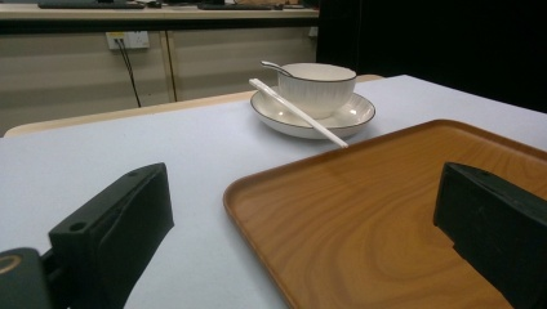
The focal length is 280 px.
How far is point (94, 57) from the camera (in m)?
1.276
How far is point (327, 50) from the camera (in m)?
1.492
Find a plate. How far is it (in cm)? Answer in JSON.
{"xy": [352, 116], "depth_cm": 41.9}
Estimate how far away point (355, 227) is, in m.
0.233
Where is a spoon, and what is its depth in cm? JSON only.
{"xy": [268, 65], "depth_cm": 38.2}
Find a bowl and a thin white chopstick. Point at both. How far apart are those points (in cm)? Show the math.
Bowl: pixel (318, 88), depth ≈ 36.2 cm
Thin white chopstick: pixel (276, 95), depth ≈ 41.1 cm
Gap across the image ≈ 5.3 cm
Depth gap = 41.1 - 36.2 = 4.9 cm
Total distance = √(gap across the image² + depth gap²) = √(5.3² + 4.9²) = 7.2 cm
